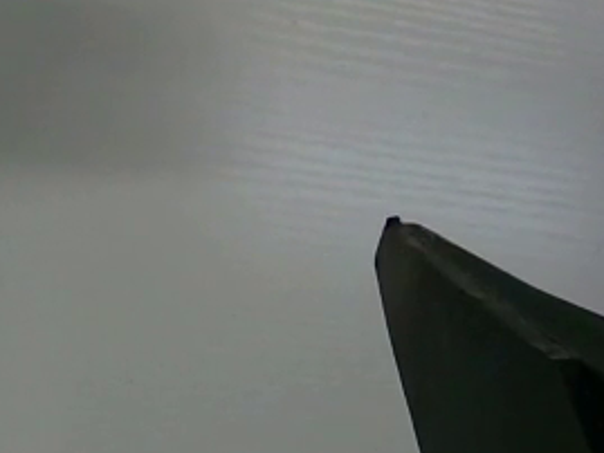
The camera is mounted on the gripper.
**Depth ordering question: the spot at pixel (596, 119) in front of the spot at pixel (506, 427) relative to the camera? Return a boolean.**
False

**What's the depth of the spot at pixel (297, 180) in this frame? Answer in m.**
0.250

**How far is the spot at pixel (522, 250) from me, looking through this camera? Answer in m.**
0.276

